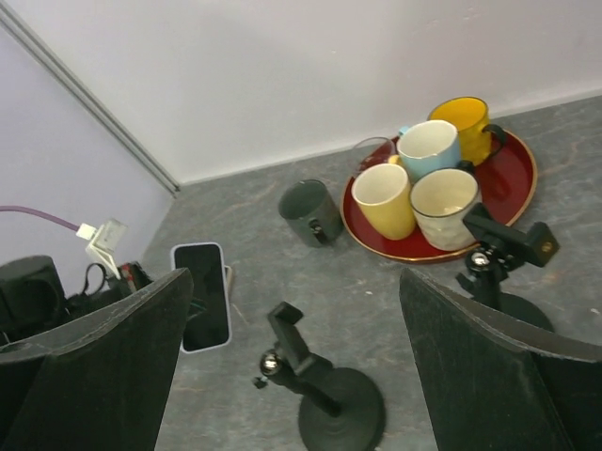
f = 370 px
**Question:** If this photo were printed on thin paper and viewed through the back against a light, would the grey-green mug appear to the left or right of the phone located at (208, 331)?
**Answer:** left

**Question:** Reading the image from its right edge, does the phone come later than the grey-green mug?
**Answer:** yes

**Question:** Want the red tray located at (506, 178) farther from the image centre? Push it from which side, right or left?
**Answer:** left

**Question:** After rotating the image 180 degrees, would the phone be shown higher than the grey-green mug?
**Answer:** yes

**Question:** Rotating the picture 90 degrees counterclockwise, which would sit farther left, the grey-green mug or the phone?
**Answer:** the grey-green mug

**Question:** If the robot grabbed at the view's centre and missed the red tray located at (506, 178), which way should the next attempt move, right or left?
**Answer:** right

